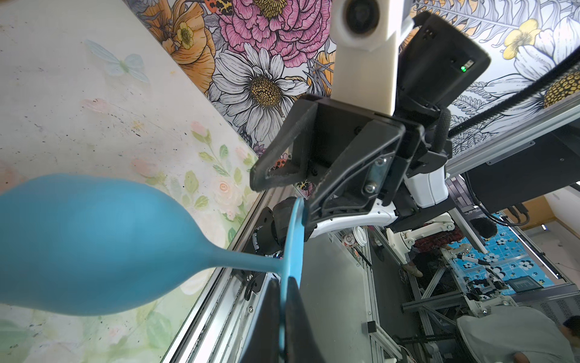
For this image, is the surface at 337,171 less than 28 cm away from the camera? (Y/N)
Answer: Y
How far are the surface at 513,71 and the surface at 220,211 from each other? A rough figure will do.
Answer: Just about 74 cm.
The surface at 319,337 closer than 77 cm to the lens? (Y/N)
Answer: Y
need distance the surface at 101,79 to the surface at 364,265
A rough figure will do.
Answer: That's roughly 98 cm.
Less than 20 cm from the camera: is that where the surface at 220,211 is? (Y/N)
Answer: N
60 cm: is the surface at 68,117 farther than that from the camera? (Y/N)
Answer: N
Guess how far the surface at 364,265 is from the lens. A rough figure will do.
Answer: Its depth is about 85 cm.
